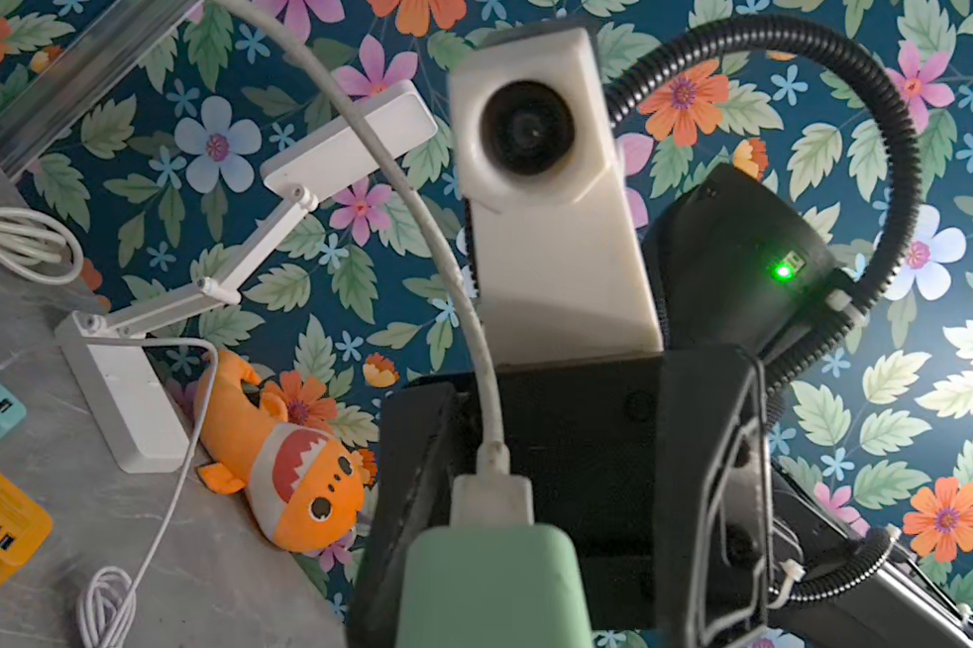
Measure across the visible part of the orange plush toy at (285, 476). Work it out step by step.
Real size ~ 17.8 cm
Edge pixels: (207, 407), (348, 531)
Apparent size = sqrt((348 - 207)**2 + (531 - 407)**2) = 188 px
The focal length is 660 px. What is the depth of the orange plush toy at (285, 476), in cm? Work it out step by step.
Distance = focal length * real size / apparent size = 660 * 17.8 / 188 = 62.5 cm
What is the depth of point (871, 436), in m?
0.73
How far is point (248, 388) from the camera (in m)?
0.72
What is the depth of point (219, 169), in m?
0.68
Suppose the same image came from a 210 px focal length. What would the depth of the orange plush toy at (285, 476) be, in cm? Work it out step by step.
Distance = focal length * real size / apparent size = 210 * 17.8 / 188 = 19.9 cm
